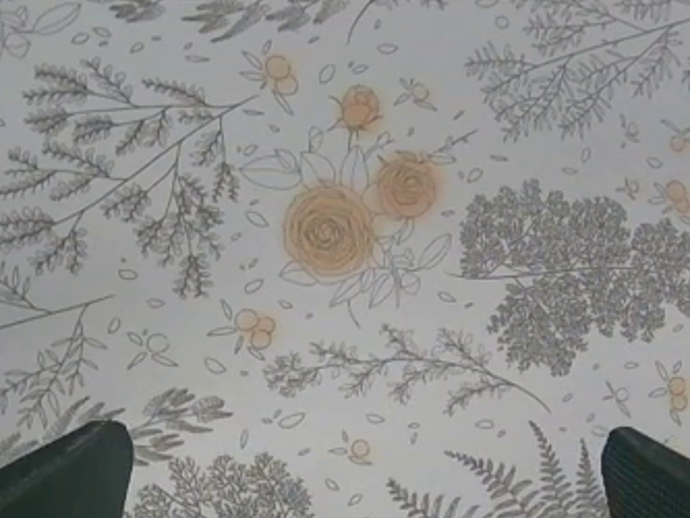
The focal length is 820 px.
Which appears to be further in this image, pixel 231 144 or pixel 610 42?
pixel 610 42

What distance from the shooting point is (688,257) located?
397mm

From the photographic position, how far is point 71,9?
332 millimetres

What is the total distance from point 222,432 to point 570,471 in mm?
161

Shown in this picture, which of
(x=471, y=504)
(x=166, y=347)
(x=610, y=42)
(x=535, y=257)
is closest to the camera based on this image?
(x=166, y=347)

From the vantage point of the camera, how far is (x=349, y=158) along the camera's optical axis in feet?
1.165

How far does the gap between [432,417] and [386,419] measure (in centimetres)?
2.1

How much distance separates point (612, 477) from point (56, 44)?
275 millimetres

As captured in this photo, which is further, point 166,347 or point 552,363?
point 552,363

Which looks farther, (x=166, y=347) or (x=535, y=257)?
(x=535, y=257)

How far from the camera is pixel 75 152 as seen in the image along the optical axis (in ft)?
1.063

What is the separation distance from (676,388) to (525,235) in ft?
0.354

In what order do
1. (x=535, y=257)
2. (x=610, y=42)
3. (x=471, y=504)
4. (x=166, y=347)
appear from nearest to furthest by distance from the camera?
(x=166, y=347) < (x=471, y=504) < (x=535, y=257) < (x=610, y=42)

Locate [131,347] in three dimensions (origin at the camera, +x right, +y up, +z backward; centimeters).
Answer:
(-8.4, -3.5, -31.9)

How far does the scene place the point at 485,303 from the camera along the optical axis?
36.4 centimetres

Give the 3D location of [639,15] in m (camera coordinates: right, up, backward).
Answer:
(0.145, 0.119, -0.407)

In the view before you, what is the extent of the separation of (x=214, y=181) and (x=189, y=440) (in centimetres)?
10.5

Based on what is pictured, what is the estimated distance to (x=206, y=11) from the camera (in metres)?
0.347

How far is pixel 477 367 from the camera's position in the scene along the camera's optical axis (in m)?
0.358

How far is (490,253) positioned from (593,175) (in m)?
0.068

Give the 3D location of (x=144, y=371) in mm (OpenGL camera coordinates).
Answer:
(-79, -45, -319)

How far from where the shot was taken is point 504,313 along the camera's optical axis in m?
0.365

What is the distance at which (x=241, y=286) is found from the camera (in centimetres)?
33.4
